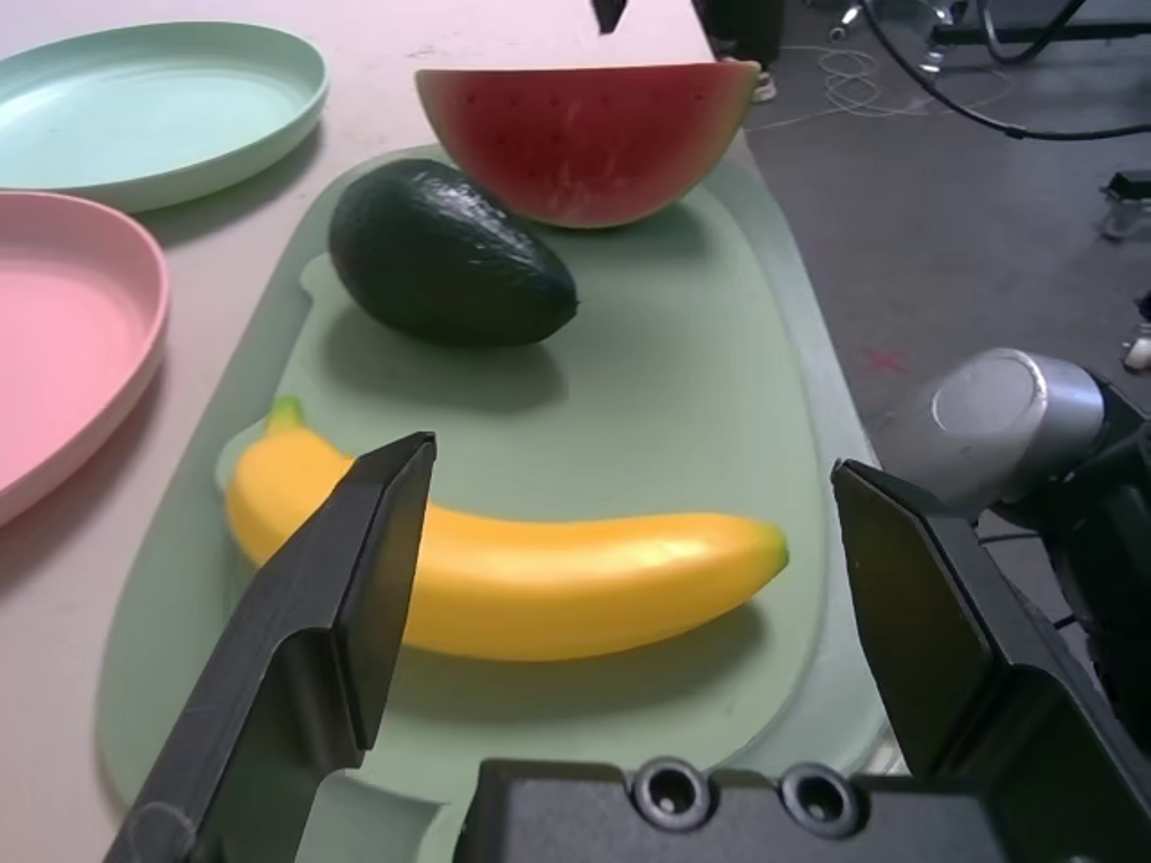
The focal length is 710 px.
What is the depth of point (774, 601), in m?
0.19
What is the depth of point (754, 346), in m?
0.26
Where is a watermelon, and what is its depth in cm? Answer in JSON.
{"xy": [581, 148], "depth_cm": 25.3}
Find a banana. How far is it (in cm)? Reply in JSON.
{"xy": [529, 592], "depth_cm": 15.6}
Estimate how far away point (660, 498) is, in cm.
21.8
